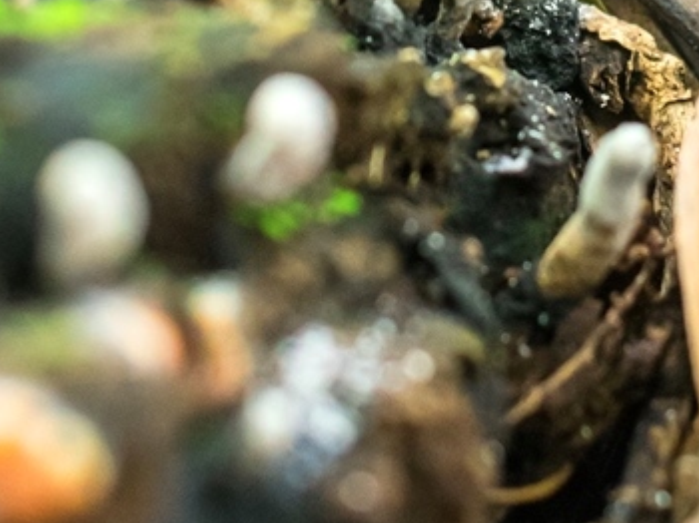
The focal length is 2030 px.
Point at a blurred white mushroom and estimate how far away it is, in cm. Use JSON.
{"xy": [602, 212], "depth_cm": 17.7}
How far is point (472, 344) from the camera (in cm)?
17.9
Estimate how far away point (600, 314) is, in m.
0.191
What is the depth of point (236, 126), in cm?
17.3
